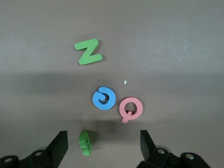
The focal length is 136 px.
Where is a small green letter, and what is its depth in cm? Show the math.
Position in the image: (85, 141)
Edge pixels: (81, 131), (88, 155)
Size in pixels = √((88 − 81)² + (155 − 131)²) = 25 px
Actual size ≈ 3.2 cm
Distance = focal length × actual size / size in pixels = 136 × 3.2 / 25 = 17.4 cm
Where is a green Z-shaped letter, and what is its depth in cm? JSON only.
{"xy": [88, 51], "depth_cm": 17.8}
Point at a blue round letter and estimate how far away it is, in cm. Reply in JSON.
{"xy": [104, 98], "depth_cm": 18.6}
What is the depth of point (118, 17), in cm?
18.1
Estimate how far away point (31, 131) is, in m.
0.201
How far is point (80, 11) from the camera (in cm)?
18.1
